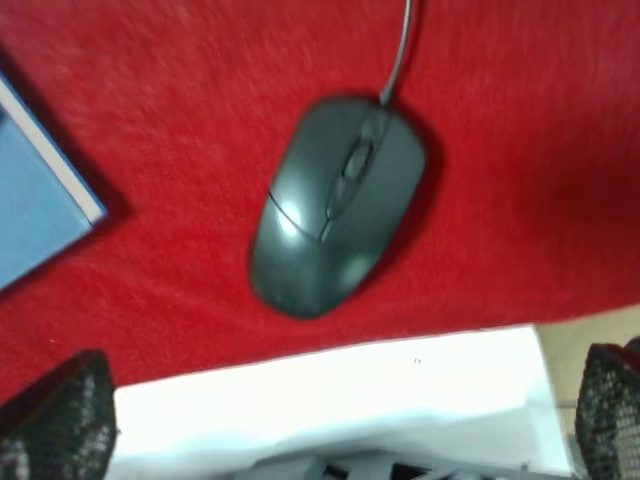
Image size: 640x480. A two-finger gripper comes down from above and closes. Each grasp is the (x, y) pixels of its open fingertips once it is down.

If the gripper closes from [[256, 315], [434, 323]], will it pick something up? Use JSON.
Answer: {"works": false, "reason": "slips"}

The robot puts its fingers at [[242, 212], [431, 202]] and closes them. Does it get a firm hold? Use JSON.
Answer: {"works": true}

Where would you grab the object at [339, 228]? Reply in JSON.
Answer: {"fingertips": [[249, 173], [409, 246]]}

